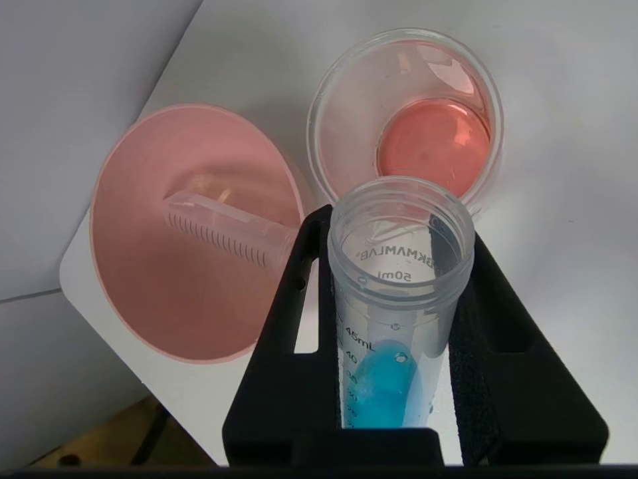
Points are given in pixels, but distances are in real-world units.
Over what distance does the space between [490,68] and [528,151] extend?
0.182 ft

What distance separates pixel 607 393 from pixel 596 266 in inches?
3.01

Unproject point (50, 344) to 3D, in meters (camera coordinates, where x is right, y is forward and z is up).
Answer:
(-0.283, 0.473, -0.111)

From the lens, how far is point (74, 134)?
1.044 ft

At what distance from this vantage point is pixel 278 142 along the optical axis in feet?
1.02

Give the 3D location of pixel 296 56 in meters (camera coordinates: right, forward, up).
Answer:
(-0.015, 0.300, 0.128)

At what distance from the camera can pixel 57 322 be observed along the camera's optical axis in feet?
1.50

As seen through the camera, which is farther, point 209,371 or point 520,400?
point 209,371

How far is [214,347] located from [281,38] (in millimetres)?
214

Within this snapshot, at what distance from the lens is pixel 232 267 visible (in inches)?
12.59

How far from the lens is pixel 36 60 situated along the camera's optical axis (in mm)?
263

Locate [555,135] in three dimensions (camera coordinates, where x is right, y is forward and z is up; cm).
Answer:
(14.0, 24.2, 6.1)

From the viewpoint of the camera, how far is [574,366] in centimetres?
24.8

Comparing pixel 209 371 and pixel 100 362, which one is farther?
pixel 100 362

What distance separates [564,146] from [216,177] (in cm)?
22.7

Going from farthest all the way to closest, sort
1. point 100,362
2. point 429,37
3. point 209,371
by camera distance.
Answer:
1. point 100,362
2. point 209,371
3. point 429,37

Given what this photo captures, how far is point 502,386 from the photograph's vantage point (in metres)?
0.07

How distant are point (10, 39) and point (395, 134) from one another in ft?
0.74

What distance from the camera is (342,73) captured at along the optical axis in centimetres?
18.4

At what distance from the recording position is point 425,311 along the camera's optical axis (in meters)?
0.09

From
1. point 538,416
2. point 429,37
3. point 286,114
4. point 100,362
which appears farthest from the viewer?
point 100,362

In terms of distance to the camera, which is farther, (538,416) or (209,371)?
(209,371)

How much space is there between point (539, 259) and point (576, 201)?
40 millimetres
